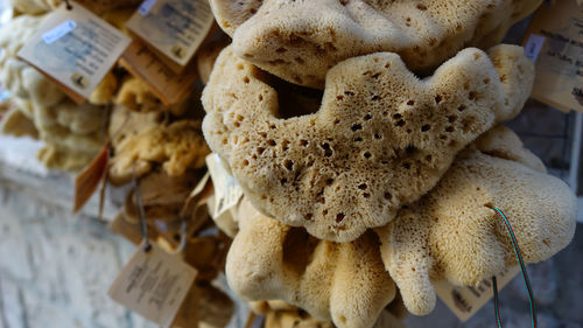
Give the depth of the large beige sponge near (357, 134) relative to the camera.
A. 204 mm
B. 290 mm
B
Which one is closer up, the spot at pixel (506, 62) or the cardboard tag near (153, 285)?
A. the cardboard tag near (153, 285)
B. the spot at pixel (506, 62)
B
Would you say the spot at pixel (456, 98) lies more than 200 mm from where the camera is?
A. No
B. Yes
B
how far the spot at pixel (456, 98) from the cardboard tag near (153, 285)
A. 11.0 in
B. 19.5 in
A
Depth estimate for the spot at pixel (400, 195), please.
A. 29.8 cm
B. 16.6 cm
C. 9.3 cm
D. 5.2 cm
A
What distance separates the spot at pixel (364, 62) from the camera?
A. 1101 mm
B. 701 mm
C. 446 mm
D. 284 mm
D
